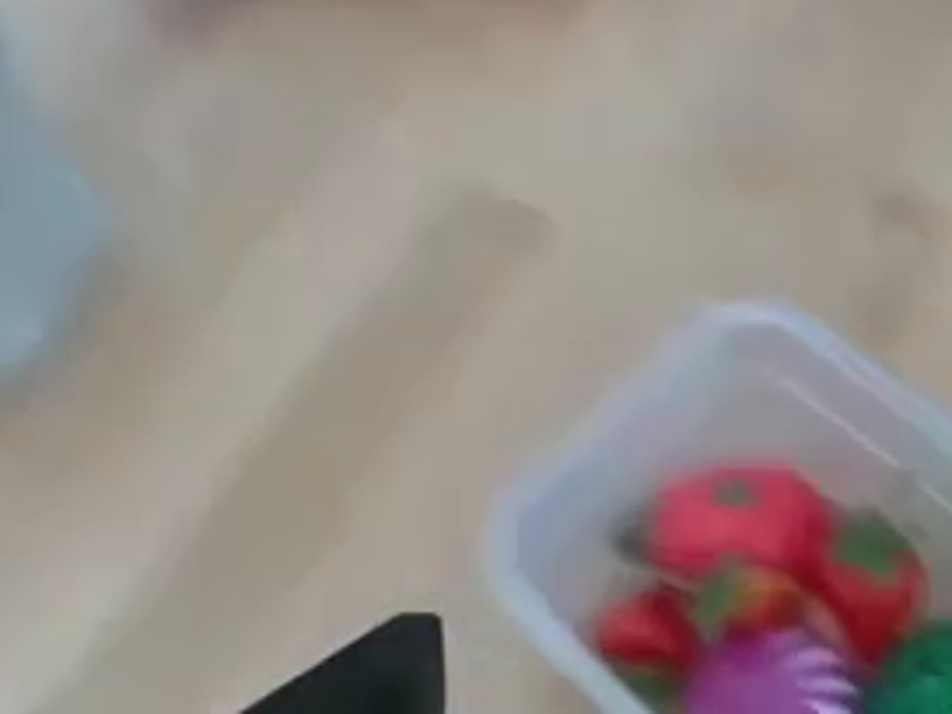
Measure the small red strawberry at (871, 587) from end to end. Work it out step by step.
Real size ≈ 3.4 cm
Edges: (827, 543), (911, 628)
Size in the image = √((911 - 827)² + (628 - 543)²) = 120 px
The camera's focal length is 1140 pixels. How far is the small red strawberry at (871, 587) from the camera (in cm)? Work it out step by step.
Distance from the camera = focal length × real size / size in the image = 1140 × 3.4 / 120 = 32.3 cm
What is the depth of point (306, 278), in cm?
44.4
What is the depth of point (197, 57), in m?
0.50
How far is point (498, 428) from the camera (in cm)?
41.4
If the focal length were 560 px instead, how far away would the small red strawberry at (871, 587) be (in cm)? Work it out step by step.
Distance from the camera = focal length × real size / size in the image = 560 × 3.4 / 120 = 15.9 cm
